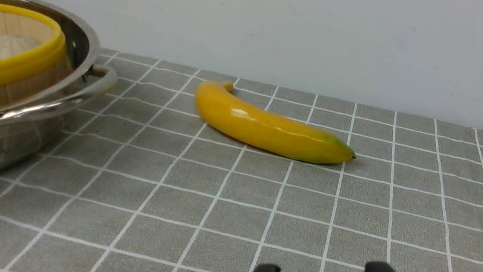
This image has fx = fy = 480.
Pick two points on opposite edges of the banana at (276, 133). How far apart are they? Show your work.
True span ≈ 16.8 cm
Opposite edges: (195, 92), (336, 163)
Span in the image = √((336 - 195)² + (163 - 92)²) = 158 px
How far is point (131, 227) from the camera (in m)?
0.36
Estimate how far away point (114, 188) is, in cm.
40.0
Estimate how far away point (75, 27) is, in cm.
46.2
